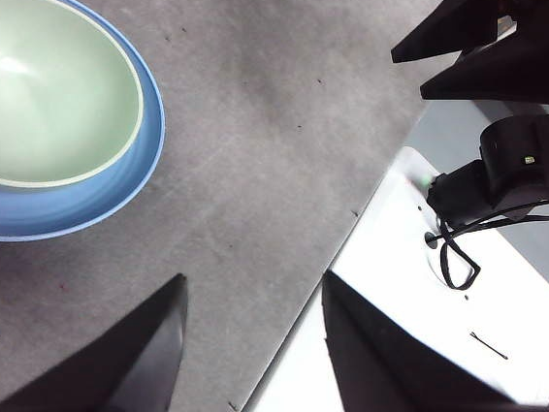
Q: how far should the hand go to the side and up or down to be in front of the bowl seen at [31, 82]
[inches]
A: I'd say 5.9 inches left and 1.1 inches up.
Q: whats the distance gripper tips -> the cabled mount seen at [501, 180]
[inches]
A: Approximately 14.7 inches.
Q: How deep is the bowl seen at [31, 82] relative to the fingertips, in the gripper's pointing direction (inches)?
A: 7.5 inches more.
